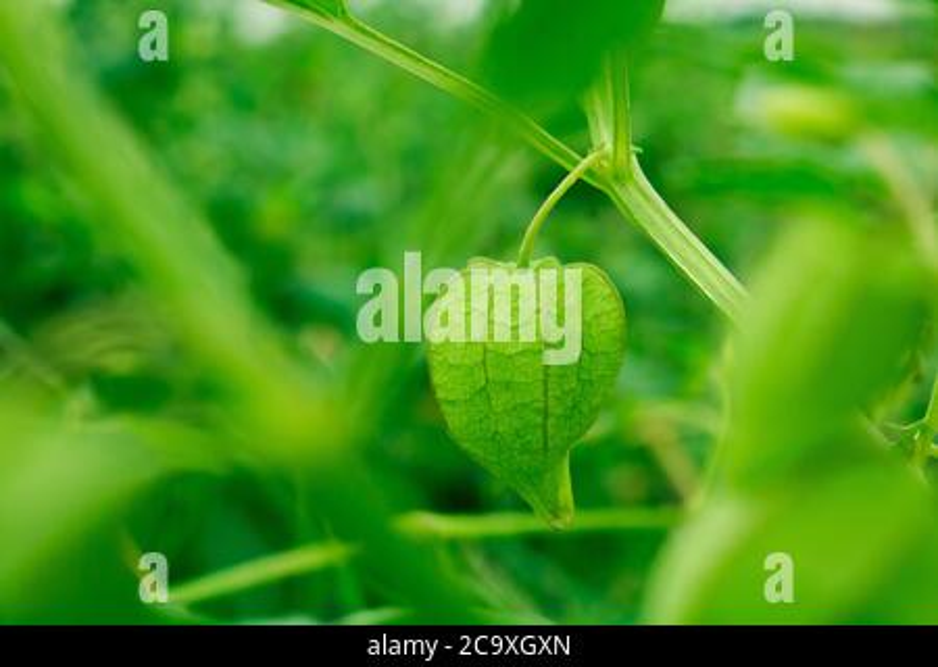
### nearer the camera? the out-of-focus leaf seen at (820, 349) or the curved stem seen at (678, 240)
the out-of-focus leaf

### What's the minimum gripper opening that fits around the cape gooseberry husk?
2.5 cm

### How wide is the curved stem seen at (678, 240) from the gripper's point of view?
0.4 cm

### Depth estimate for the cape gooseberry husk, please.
34.6 cm

